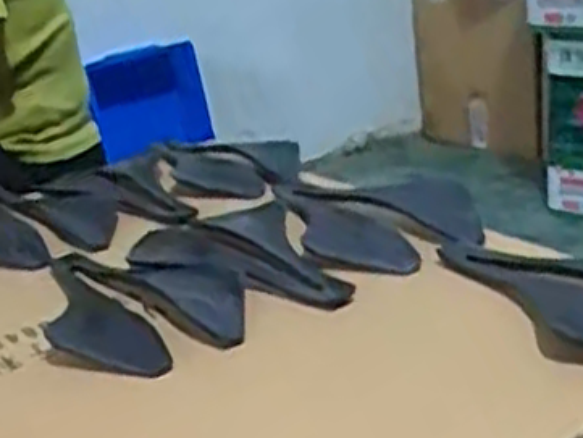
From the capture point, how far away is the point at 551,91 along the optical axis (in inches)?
74.50

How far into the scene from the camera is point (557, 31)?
1.802 metres

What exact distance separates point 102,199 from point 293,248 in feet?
0.814

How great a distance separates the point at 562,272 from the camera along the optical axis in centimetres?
75.5

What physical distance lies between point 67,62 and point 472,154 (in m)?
1.150

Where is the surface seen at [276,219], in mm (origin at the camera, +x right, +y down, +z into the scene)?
(-12, 0, 906)

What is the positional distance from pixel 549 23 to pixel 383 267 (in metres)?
1.121

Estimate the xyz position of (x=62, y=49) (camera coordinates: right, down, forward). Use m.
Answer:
(-0.280, -0.207, 1.316)

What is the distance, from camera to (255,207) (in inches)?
36.47

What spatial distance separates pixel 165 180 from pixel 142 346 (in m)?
0.356

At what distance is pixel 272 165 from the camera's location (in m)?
1.064

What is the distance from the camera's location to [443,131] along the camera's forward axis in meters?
2.524

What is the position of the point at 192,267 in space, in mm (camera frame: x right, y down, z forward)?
(-77, 38, 837)

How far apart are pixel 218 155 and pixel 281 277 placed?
30.3 centimetres

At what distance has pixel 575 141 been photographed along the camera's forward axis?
185.6cm

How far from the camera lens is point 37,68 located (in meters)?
1.296

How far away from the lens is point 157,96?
1.946 meters
